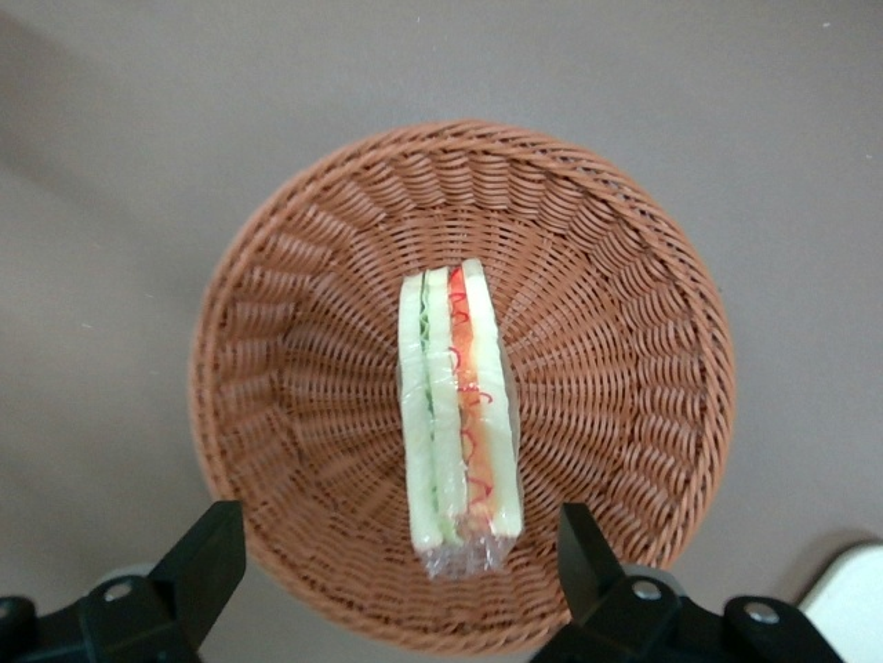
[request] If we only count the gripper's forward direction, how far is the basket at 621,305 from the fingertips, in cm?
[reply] 16.3 centimeters along the approach axis.
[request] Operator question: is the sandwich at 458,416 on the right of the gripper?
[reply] Yes
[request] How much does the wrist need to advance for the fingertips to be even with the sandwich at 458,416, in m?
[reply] Roughly 0.072 meters.
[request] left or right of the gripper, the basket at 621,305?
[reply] My answer: right.
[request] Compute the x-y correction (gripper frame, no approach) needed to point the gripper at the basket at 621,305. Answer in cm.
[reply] It's 11.8 centimeters to the right and 4.5 centimeters up.
